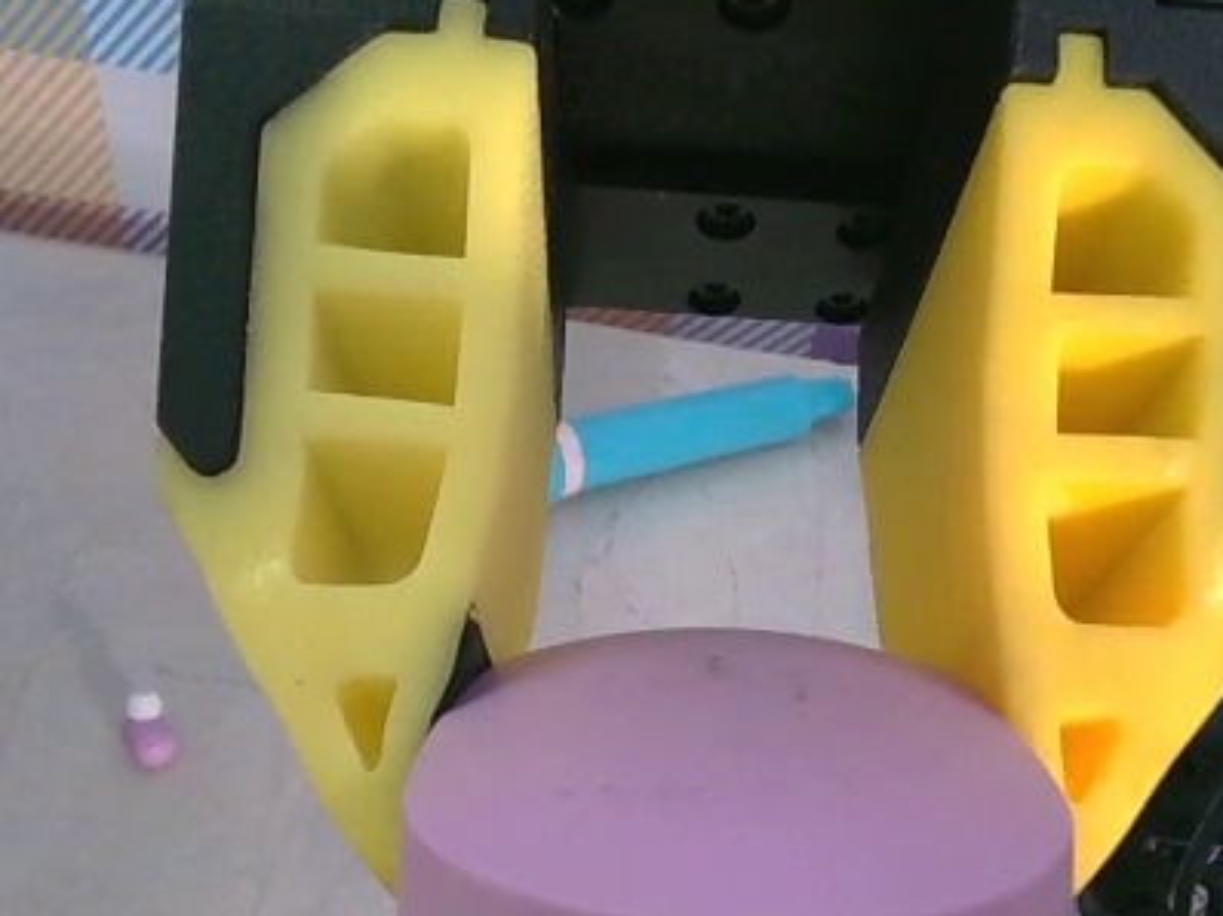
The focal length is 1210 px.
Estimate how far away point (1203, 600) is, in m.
0.09
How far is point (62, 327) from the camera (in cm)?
61.9
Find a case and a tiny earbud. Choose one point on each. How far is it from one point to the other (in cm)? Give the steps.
Case: pixel (735, 889), depth ≈ 6.3 cm
Tiny earbud: pixel (152, 730), depth ≈ 42.3 cm
Difference in the image plane ≈ 19.1 cm
Depth difference = 42.3 − 6.3 = 36.0 cm
Distance = √(difference in the image plane² + depth difference²) = √(19.1² + 36.0²) = 40.8 cm
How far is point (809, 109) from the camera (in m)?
0.12
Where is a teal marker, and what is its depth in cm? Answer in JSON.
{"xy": [702, 434], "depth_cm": 57.1}
